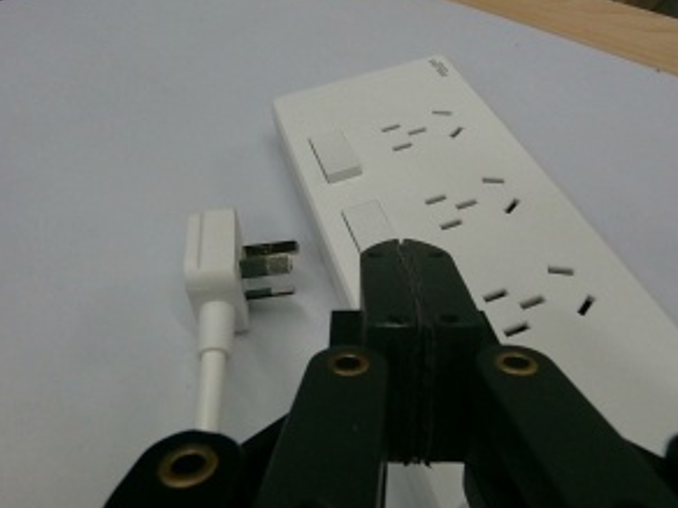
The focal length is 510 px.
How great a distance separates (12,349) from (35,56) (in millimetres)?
223

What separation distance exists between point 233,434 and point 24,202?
0.529ft

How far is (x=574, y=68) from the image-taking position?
261 mm

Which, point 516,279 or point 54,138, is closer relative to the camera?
point 516,279

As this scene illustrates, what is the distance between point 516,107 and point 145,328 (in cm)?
19.8

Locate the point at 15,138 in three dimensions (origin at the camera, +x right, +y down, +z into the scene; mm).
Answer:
(-173, -62, 275)

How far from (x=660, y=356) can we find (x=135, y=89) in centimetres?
28.6

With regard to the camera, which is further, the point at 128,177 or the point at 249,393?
the point at 128,177

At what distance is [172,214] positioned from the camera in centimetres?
22.7

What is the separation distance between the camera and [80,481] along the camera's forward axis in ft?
0.523

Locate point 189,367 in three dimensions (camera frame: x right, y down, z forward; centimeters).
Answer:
(-5.2, 4.0, 18.0)

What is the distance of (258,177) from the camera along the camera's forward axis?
236 mm

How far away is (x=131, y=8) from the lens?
0.358 metres

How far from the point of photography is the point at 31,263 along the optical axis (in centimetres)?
21.8

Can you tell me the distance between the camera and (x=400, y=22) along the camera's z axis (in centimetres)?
30.8

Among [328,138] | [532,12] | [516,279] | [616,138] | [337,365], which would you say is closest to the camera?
[337,365]

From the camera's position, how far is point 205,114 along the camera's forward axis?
0.270 m

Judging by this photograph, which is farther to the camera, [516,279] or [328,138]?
[328,138]

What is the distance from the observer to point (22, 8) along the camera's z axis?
14.79 inches

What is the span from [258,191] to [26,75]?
7.65 inches

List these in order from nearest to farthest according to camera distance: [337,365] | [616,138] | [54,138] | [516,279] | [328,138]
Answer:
[337,365] → [516,279] → [328,138] → [616,138] → [54,138]

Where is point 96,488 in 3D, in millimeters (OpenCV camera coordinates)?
(-74, 72, 158)

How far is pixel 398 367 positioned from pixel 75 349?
15.6 centimetres
